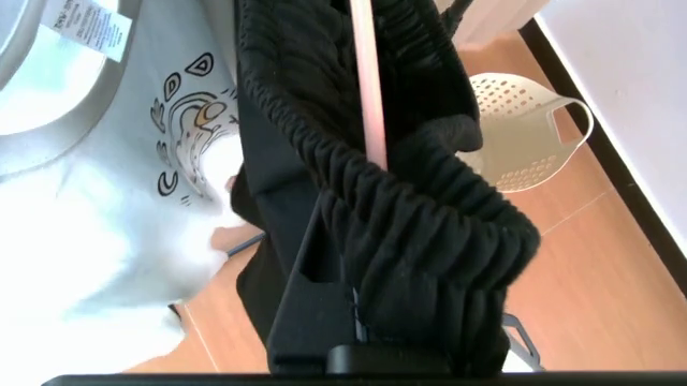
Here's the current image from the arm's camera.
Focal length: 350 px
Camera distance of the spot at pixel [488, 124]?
~1.283 m
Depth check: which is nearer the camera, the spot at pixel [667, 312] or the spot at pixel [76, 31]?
The spot at pixel [76, 31]
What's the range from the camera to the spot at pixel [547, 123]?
~1.101 m
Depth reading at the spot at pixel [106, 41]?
~0.215 m
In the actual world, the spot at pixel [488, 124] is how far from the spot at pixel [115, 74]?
~1.271 m
